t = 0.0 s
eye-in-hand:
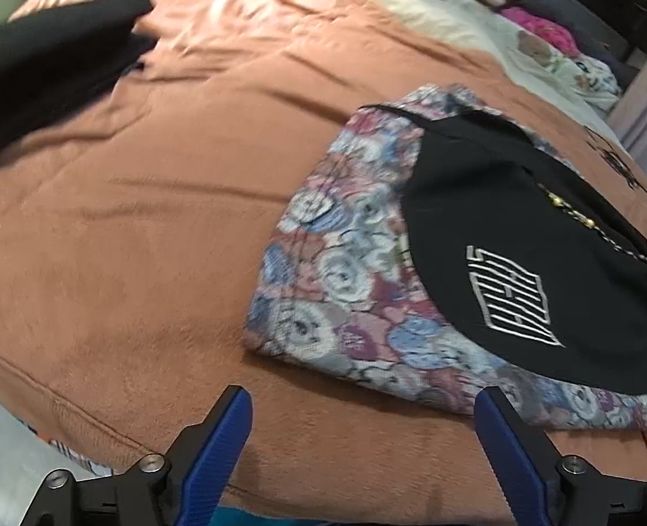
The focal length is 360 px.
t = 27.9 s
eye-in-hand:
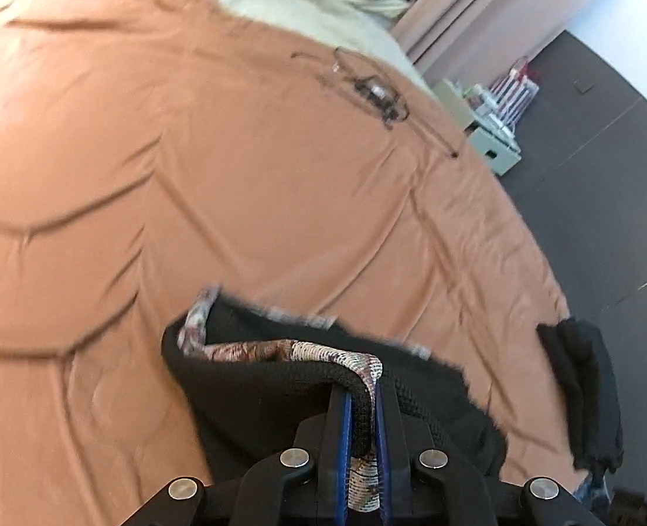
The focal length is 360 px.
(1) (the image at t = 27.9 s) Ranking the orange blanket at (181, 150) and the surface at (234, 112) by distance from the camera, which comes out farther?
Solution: surface at (234, 112)
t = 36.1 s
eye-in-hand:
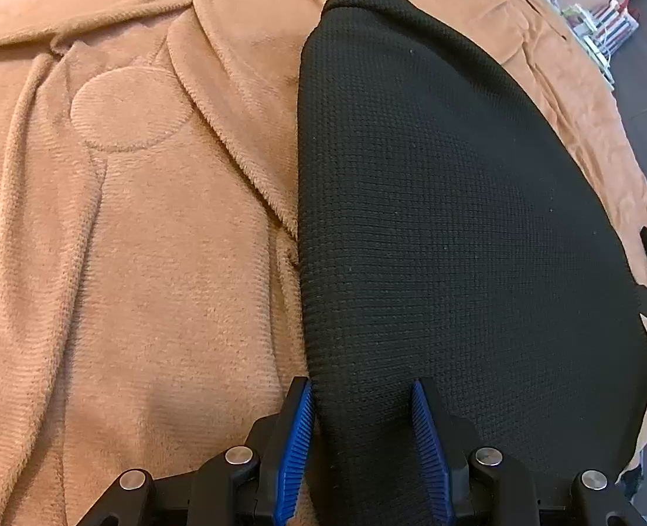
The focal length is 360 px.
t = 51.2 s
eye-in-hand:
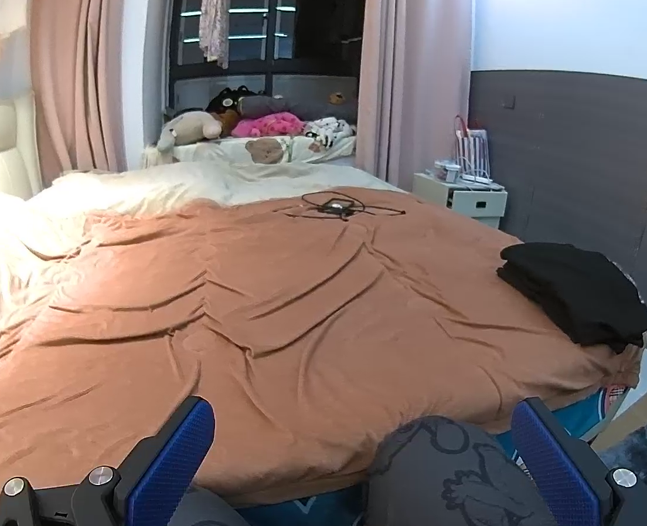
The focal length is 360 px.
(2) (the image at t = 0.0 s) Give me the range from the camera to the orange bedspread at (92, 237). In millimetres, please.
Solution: 167
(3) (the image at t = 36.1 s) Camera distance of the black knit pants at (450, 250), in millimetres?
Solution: 144
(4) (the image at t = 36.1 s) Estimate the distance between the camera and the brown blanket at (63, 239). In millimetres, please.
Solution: 98
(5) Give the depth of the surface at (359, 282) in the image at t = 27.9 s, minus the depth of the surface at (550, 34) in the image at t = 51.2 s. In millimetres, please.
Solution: -903
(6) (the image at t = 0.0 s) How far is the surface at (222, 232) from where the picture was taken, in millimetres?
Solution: 195
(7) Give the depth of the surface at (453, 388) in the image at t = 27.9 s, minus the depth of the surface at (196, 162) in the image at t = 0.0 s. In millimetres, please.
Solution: 71
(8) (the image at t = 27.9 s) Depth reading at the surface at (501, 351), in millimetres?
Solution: 439
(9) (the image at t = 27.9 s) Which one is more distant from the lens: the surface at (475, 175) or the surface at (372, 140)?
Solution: surface at (475, 175)
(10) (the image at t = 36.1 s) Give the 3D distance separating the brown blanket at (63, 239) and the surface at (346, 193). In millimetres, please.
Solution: 101
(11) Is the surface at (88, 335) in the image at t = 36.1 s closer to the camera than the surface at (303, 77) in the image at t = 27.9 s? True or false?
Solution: true
